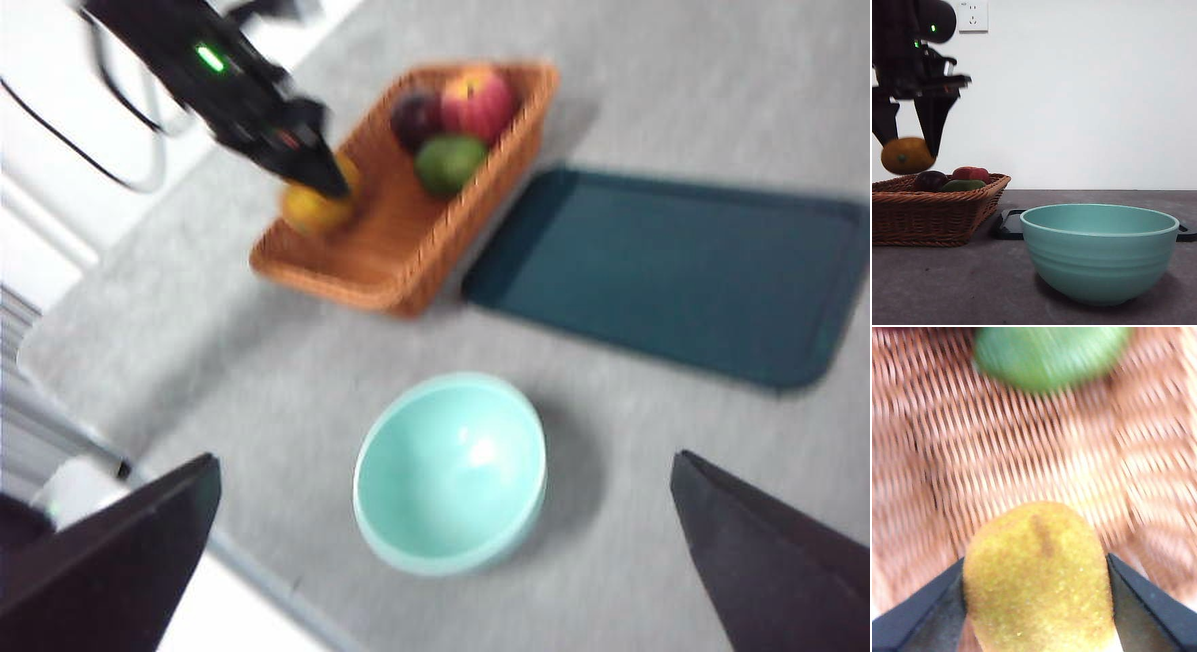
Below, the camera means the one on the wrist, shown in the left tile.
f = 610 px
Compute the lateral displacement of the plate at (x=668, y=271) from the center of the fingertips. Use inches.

right: 6.3 in

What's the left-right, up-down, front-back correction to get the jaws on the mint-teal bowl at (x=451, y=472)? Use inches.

right: 0.1 in, down: 6.5 in, forward: 9.3 in

